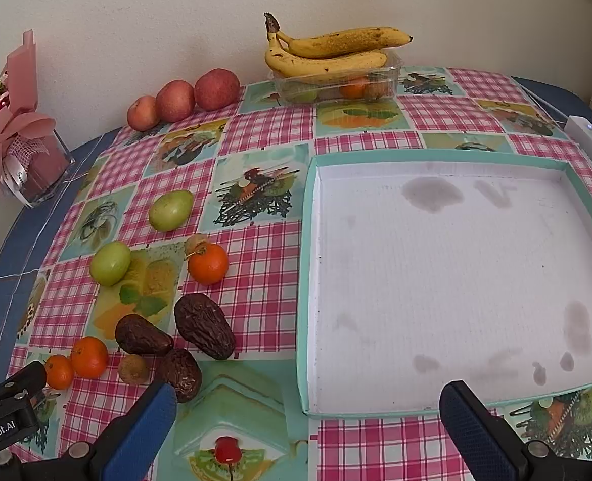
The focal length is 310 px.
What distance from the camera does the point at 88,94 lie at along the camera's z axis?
0.526 meters

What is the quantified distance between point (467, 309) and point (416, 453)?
0.109 metres

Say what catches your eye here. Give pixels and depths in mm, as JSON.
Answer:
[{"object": "table", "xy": [359, 478], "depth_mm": 144}, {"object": "shallow teal-rimmed tray", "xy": [306, 275], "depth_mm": 216}]

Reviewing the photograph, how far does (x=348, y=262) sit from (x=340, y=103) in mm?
274

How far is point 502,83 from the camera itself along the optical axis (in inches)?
16.45

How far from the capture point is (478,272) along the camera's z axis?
21.5 cm

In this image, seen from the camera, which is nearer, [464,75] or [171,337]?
[171,337]

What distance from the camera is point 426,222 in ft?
0.836

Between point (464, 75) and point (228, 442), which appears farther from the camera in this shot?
point (464, 75)

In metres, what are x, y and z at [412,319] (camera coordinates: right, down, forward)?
(0.083, 0.054, 0.204)

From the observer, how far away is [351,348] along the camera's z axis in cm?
20.0

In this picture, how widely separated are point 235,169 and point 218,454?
297 mm

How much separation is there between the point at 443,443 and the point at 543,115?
0.499m

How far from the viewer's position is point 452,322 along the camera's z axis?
0.642ft

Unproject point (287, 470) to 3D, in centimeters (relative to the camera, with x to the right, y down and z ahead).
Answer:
(-0.6, 14.3, 15.6)

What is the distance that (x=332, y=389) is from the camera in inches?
7.29

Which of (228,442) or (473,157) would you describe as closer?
(228,442)

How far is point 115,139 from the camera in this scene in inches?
21.93
